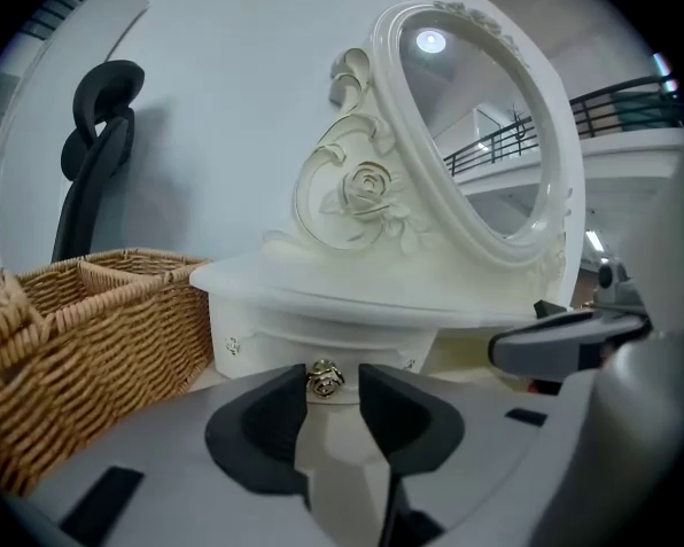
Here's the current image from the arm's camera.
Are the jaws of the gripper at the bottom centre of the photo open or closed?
Open, with a gap between them
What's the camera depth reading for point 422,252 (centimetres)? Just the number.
23.2
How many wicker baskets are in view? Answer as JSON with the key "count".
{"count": 1}
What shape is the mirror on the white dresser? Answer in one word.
Oval
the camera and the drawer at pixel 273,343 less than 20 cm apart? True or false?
True.
